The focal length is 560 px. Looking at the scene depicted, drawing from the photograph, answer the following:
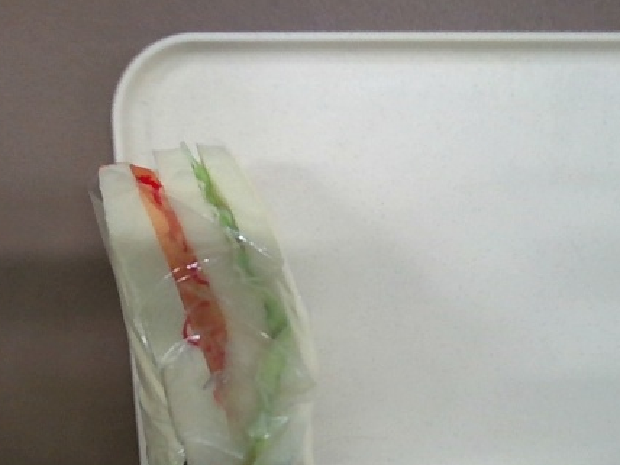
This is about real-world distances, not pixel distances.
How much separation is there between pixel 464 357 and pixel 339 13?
16.2 cm

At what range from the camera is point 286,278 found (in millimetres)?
146

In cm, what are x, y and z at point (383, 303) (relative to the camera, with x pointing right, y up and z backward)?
(3.3, -3.2, -25.4)

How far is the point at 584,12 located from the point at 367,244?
0.13 metres

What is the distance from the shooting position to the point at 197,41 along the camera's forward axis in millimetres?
235

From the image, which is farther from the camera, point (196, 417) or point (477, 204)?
point (477, 204)

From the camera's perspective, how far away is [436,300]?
0.26 metres

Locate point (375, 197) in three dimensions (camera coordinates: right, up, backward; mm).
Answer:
(29, 15, -248)

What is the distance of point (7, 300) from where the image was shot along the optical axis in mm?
249

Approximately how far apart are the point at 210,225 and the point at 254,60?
4.42 inches

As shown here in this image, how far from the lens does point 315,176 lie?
0.24 meters

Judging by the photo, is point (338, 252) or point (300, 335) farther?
point (338, 252)

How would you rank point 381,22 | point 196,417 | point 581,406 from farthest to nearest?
point 581,406 > point 381,22 > point 196,417

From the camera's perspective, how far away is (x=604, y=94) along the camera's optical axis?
9.76 inches

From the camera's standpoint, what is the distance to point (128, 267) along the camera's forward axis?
0.14m

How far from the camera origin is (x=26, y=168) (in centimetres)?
24.3

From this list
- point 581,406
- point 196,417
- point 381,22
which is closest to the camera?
point 196,417

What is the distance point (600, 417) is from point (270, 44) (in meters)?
0.23

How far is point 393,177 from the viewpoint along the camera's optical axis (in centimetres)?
24.7

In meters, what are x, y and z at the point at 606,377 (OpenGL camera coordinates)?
(0.143, -0.070, -0.266)

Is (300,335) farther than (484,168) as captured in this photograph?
No

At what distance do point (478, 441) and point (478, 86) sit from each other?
16.5 cm

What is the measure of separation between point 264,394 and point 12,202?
0.17m
